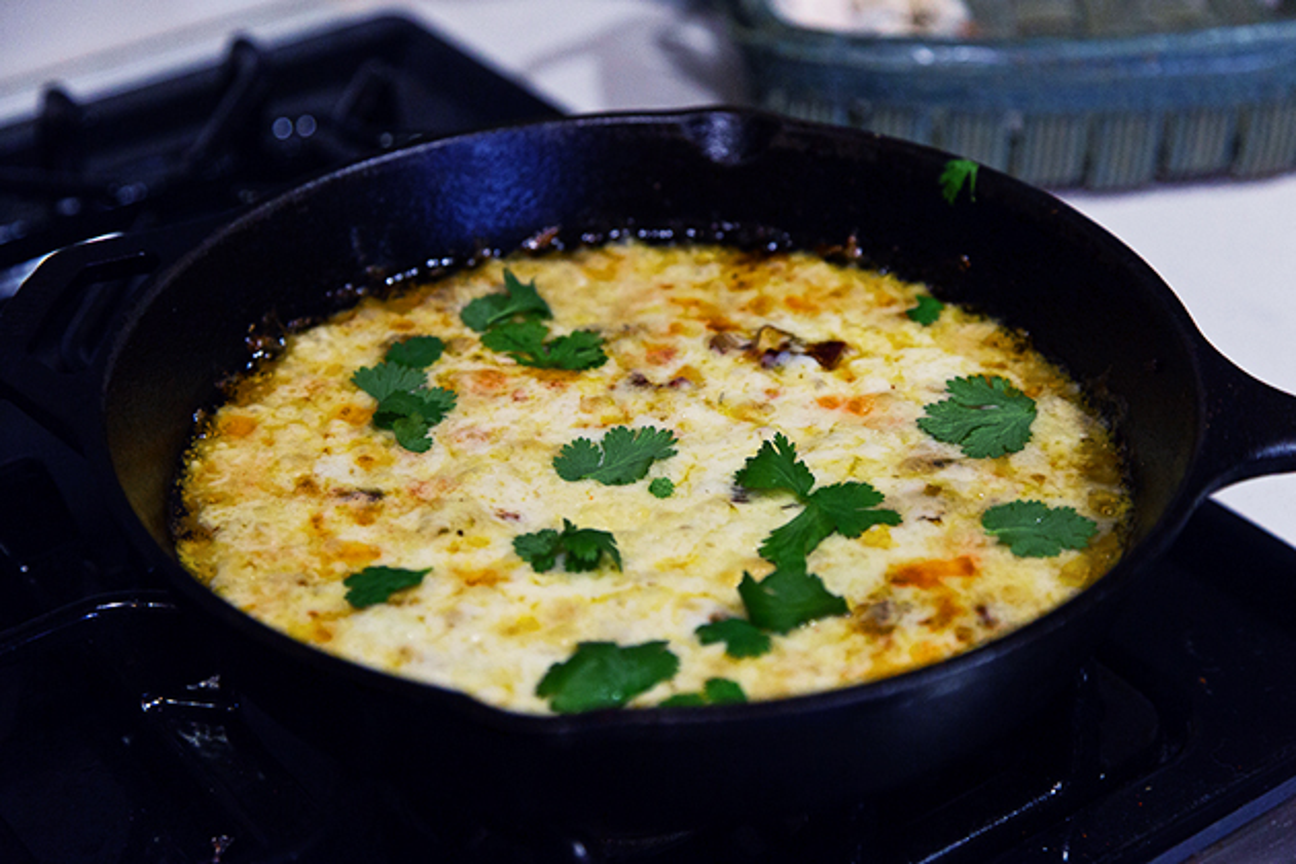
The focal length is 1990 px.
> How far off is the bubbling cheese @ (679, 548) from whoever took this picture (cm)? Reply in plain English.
The bubbling cheese @ (679, 548) sits 50.9 cm from the camera.
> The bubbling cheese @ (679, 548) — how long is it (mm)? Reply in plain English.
Tip to tip, the bubbling cheese @ (679, 548) measures about 252 mm.
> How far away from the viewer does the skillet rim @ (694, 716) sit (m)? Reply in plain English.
The z-distance from the camera to the skillet rim @ (694, 716) is 0.402 m.
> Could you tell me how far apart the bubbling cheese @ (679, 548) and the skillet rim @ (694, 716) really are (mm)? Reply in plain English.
From the bubbling cheese @ (679, 548) to the skillet rim @ (694, 716) it is 110 mm.
